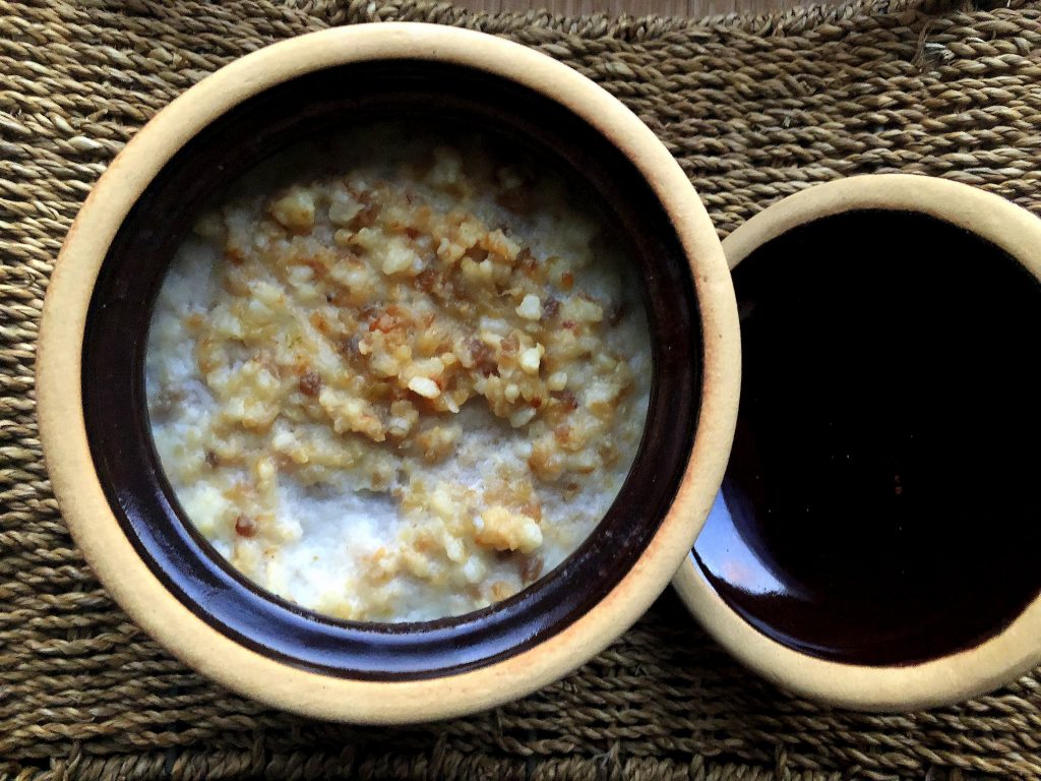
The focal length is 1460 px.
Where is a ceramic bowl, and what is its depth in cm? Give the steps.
Location: (121, 435)
Opposite edges: (105, 587), (667, 155)
Apparent size = √((667 - 105)² + (587 - 155)²) = 709 px
Physical size ≈ 13.5 cm
Depth = focal length · physical size / apparent size = 1460 · 13.5 / 709 = 27.8 cm
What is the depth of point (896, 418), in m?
0.33
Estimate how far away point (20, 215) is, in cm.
33.5
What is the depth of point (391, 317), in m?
0.29
